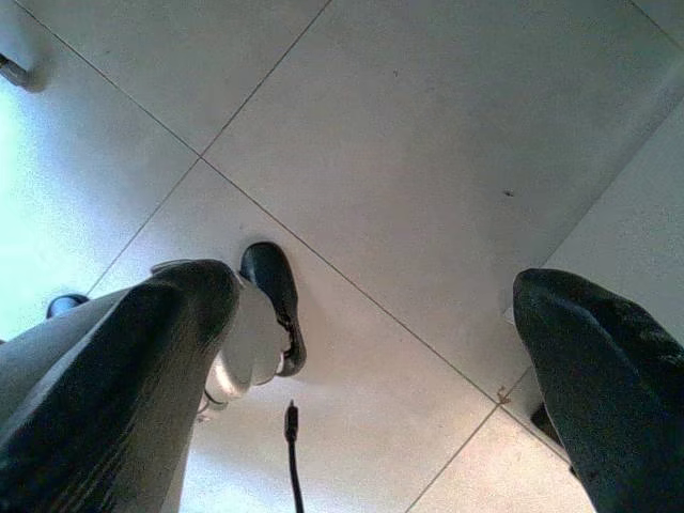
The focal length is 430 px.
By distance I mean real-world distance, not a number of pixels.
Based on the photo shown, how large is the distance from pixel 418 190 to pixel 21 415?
590 mm

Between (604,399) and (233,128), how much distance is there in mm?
596

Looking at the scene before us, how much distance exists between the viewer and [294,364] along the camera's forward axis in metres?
0.612

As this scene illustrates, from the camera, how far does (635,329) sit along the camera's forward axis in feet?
0.218

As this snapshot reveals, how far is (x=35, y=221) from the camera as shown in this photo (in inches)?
23.56

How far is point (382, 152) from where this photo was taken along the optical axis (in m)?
0.610

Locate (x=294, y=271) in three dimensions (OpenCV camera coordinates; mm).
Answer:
(-69, 30, 622)

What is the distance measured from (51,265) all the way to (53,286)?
0.099 ft

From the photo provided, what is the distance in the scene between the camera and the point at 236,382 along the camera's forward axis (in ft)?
0.886

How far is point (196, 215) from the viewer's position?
0.607 m

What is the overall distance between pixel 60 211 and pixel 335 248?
38.5 cm

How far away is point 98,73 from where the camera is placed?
59.4 cm

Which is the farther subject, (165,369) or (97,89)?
(97,89)

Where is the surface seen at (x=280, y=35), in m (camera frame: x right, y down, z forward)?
(-0.086, -0.298, 0.597)

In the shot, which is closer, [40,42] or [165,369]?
[165,369]

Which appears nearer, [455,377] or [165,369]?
[165,369]

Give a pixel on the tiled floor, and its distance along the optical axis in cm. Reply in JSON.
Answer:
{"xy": [407, 139], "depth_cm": 60.9}

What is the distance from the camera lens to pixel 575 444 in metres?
0.079
